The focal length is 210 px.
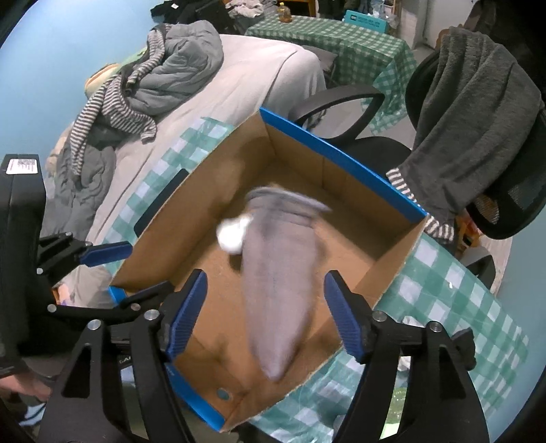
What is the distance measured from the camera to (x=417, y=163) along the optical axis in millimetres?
472

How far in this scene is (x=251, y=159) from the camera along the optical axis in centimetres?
29.1

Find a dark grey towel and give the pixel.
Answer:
(478, 119)

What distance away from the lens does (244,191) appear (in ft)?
1.070

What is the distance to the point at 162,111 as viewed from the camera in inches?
31.56

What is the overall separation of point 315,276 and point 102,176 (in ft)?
3.404

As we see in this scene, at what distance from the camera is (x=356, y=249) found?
0.270 metres

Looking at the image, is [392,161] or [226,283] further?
[392,161]

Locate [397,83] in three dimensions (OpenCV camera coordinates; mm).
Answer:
(784, -850, 925)

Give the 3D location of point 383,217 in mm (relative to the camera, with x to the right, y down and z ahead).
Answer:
(129, -5, 222)

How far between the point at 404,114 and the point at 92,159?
1843mm

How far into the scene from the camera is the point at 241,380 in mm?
244

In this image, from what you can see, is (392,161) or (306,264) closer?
(306,264)

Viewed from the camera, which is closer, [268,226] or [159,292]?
[159,292]

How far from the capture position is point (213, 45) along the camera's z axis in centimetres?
80.6

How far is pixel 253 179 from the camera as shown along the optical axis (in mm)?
326

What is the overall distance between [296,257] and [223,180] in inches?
5.47

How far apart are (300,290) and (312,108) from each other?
404mm
